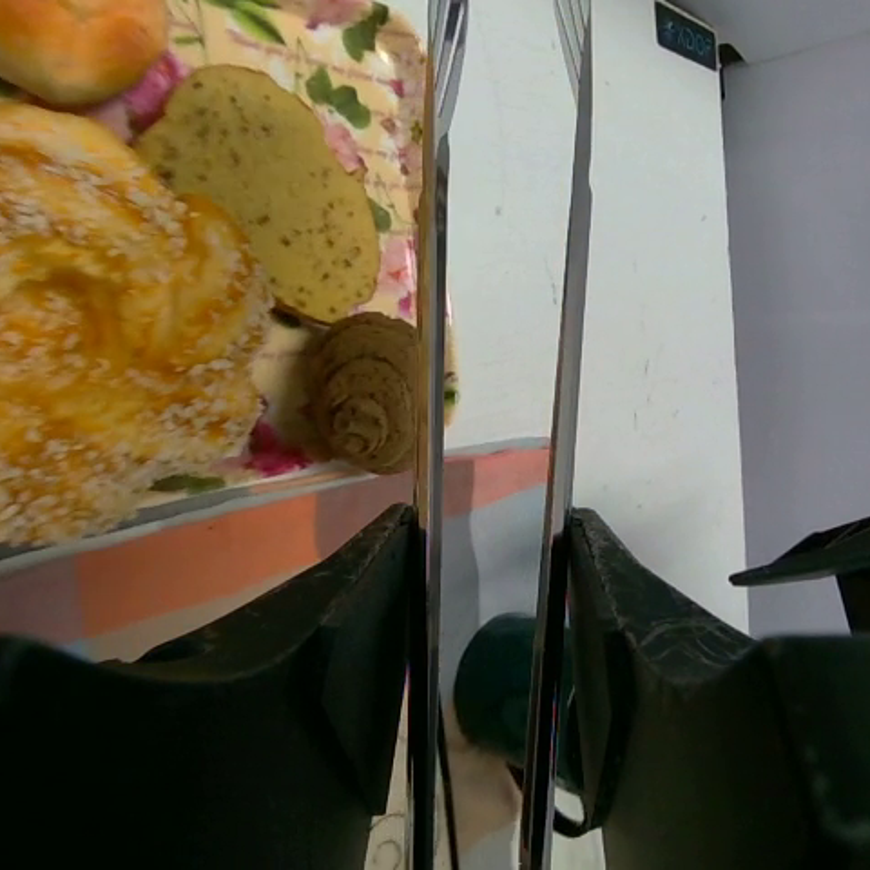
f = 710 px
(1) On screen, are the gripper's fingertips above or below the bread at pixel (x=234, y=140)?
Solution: below
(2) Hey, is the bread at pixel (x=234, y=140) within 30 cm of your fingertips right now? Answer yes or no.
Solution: yes
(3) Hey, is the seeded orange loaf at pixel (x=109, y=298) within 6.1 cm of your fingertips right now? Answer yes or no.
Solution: no
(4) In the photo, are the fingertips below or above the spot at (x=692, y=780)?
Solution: above
